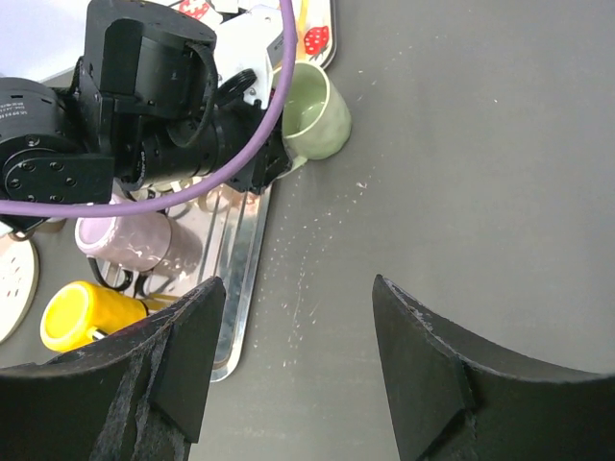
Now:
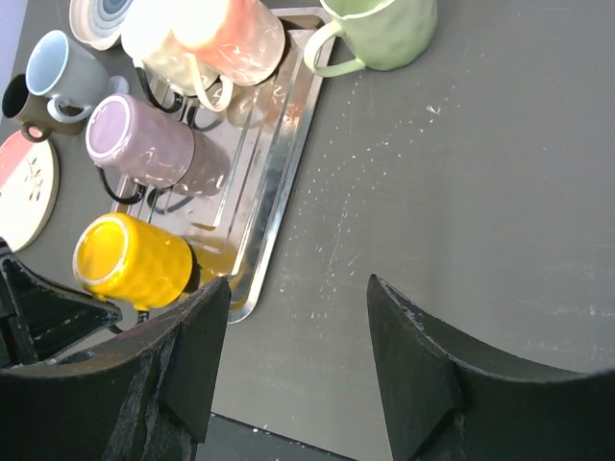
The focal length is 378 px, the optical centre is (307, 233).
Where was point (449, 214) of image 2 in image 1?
[384, 263]
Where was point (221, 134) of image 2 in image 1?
[194, 219]
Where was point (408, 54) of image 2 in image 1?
[337, 146]
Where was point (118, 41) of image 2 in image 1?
hidden
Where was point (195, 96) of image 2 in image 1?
[170, 190]
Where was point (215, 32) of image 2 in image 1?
hidden
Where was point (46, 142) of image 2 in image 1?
[28, 241]
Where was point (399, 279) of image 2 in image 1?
[352, 320]
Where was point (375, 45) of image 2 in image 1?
[311, 143]
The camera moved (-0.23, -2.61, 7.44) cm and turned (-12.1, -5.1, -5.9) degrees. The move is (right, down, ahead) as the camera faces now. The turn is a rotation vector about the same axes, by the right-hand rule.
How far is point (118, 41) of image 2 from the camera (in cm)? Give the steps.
Same point in image 1: hidden, so can't triangulate
Depth ≈ 54.4 cm
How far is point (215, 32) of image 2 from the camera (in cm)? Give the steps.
Same point in image 1: hidden, so can't triangulate
Depth ≈ 35.0 cm
